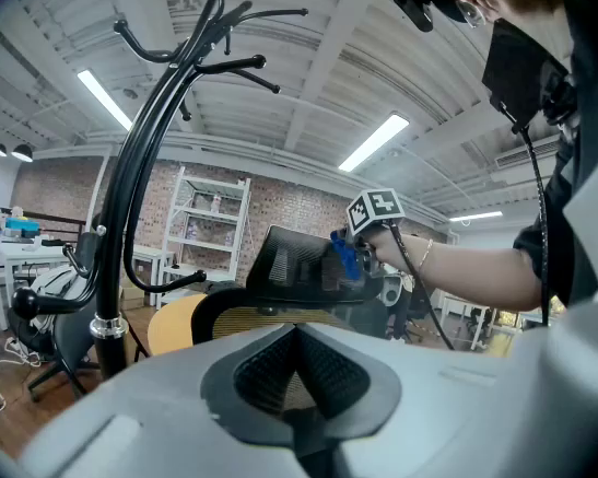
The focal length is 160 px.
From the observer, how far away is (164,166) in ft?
7.62

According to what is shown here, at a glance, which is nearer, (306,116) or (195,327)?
(195,327)

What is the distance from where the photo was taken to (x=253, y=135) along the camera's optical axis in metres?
2.53

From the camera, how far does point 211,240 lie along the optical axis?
8.286 ft

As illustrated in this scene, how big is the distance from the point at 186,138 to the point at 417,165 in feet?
12.49

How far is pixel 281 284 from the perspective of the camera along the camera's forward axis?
0.33 m

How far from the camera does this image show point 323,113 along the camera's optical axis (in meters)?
1.87

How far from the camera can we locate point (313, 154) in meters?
2.80

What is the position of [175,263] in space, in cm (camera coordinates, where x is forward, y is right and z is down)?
(231.8, -203.9, 40.0)

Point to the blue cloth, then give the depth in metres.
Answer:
[346, 259], 0.401 metres

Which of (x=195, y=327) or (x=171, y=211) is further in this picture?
(x=171, y=211)

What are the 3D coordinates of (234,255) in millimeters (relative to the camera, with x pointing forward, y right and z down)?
(2073, -846, 217)

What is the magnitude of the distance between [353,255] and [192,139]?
303.2cm

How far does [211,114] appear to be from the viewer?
202.8 centimetres

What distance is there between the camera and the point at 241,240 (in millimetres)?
2689

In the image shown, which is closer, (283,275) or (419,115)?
(283,275)

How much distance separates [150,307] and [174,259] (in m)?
0.89

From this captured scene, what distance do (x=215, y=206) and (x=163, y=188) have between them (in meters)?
1.29
